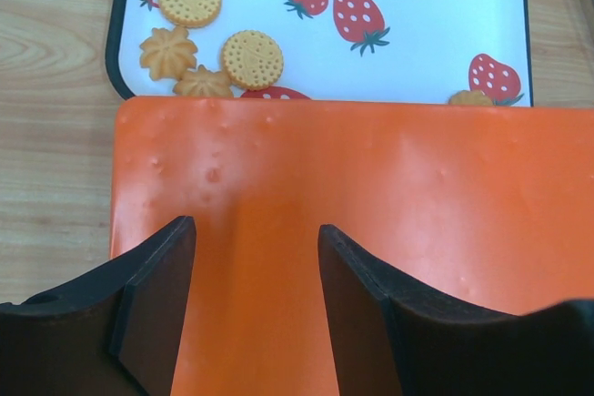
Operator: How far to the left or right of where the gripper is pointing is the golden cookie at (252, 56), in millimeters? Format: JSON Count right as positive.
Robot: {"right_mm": -5}
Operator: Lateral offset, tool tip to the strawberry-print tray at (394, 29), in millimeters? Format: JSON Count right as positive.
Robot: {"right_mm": 117}
